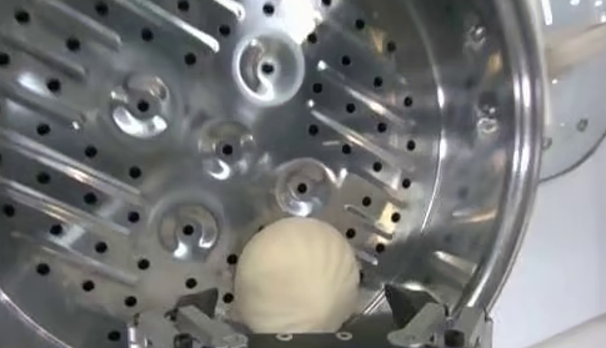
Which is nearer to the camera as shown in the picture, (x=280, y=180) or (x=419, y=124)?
(x=280, y=180)

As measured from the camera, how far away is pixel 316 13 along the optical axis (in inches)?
9.66

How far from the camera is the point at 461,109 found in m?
0.257

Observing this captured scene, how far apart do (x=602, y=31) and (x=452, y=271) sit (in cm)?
32.8

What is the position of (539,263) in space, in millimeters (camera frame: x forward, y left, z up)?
(506, -288, -110)

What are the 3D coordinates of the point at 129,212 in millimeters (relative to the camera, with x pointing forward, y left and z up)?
(225, 97, -22)

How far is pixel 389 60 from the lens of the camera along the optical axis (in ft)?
0.860

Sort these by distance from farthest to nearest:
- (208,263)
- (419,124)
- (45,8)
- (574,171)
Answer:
(574,171) > (419,124) > (208,263) > (45,8)

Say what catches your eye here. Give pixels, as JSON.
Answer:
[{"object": "baozi", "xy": [295, 276]}]

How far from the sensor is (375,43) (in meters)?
0.258

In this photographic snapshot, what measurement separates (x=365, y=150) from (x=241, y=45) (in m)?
0.098

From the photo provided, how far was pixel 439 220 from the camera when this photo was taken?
269mm

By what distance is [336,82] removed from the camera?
25.4 centimetres

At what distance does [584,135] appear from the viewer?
0.501 metres

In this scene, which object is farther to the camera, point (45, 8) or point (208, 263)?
point (208, 263)

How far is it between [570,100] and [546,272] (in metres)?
0.207

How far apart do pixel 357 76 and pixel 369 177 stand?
63mm

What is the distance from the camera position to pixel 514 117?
8.57 inches
